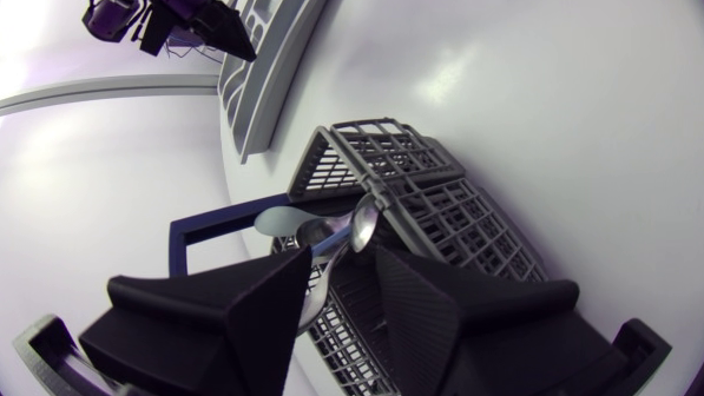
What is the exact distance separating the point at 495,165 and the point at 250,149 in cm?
40.5

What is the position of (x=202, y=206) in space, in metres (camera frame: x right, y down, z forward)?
(-0.464, 0.033, 0.738)

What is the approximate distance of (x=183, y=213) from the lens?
27.19 inches

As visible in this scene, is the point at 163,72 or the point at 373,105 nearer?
the point at 373,105

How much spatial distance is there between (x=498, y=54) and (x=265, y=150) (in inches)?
16.92

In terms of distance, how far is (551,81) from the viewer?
138mm

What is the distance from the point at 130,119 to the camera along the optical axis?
0.773 metres

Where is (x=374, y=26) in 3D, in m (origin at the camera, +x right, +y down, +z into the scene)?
(0.027, -0.190, 0.252)

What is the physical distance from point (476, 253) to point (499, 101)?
128 millimetres

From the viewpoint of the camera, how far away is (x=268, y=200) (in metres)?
0.180

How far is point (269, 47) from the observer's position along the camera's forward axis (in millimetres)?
384

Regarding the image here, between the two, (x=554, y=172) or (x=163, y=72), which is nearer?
(x=554, y=172)

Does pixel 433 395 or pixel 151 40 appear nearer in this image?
pixel 433 395

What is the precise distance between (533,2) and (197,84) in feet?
3.054

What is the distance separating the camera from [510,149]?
0.175 meters

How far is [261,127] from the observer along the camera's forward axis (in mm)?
429

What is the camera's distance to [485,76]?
0.581ft

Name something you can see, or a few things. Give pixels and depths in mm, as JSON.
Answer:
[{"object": "spoon", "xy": [364, 220], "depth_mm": 130}]
